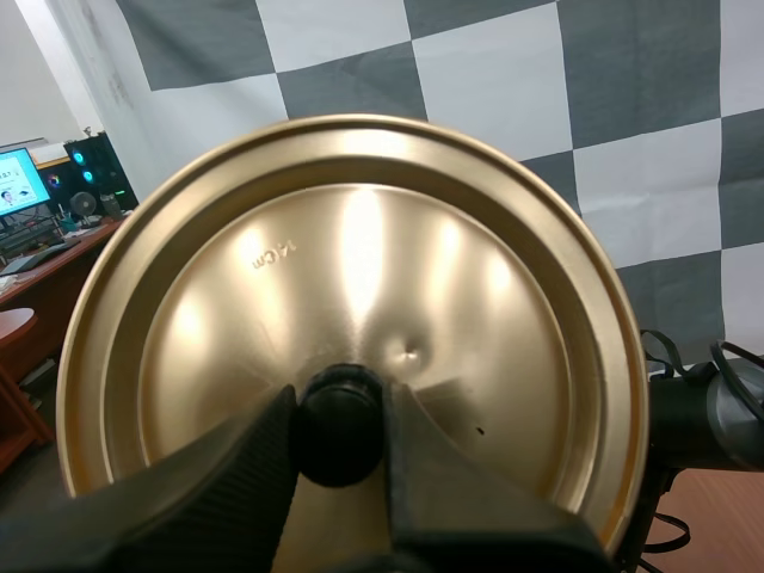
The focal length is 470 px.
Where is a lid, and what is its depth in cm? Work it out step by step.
Pixel: (388, 245)
Edge pixels: (84, 289), (640, 349)
Size in the image = √((640 - 84)² + (349 - 289)²) = 559 px
True size ≈ 17.2 cm
Distance from the camera = focal length · true size / size in the image = 470 · 17.2 / 559 = 14.5 cm
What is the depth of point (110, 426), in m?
0.14
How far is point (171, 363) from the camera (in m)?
0.15
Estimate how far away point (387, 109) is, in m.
0.53
